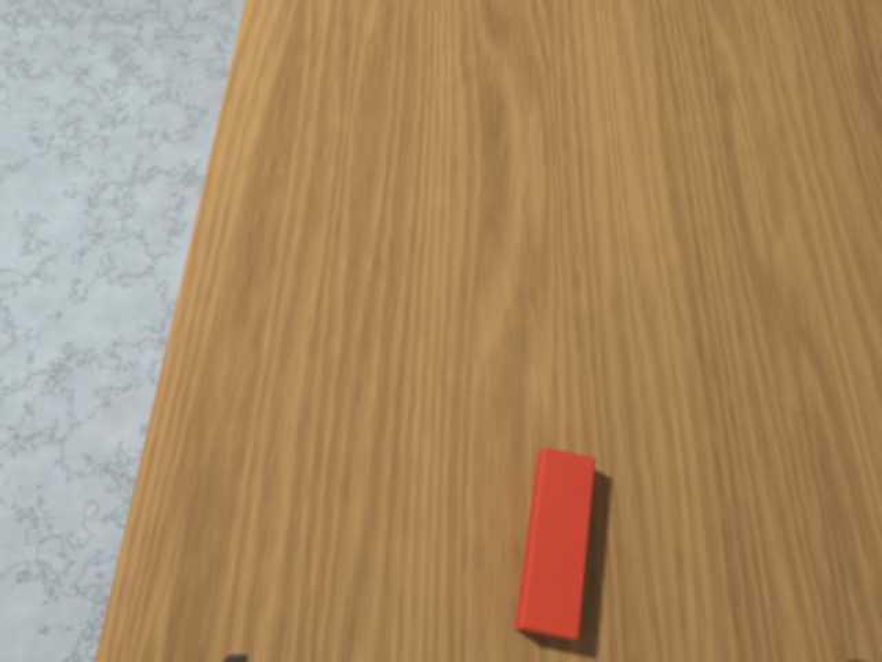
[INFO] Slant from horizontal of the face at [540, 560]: 0°
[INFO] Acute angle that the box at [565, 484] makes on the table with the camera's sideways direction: 79°
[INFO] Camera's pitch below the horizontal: 65°
